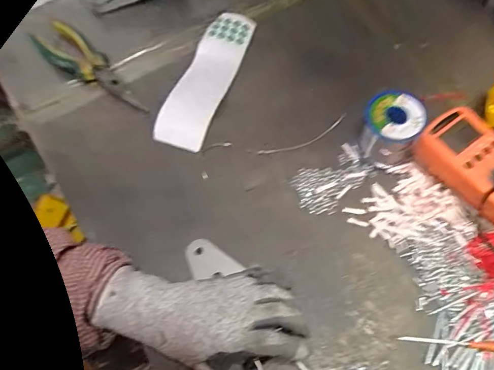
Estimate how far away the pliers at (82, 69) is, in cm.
49.7
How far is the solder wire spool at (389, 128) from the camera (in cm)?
44.2
